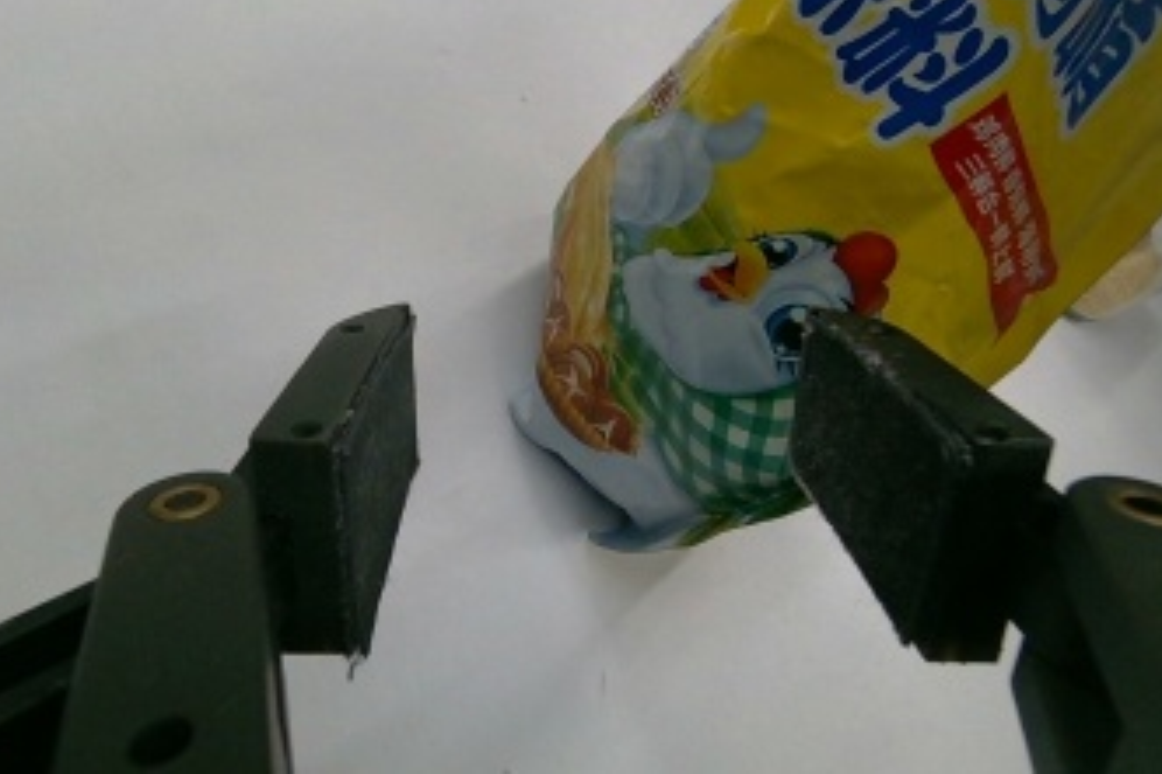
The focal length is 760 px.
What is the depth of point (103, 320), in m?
0.169
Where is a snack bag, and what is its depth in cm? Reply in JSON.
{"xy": [925, 131], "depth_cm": 11.9}
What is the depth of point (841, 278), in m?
0.128
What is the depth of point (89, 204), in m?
0.180
